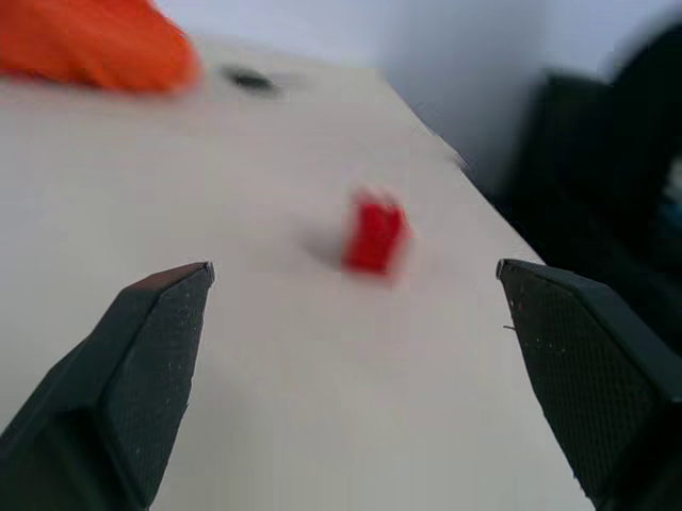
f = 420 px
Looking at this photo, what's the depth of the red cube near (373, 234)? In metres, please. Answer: 0.239
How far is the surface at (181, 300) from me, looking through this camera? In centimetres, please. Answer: 8.3
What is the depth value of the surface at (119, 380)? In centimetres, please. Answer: 6.0
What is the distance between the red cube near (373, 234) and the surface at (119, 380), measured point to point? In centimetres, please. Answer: 18.9
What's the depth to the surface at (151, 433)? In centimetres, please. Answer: 6.9
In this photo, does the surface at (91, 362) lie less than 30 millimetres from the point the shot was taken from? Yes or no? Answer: No
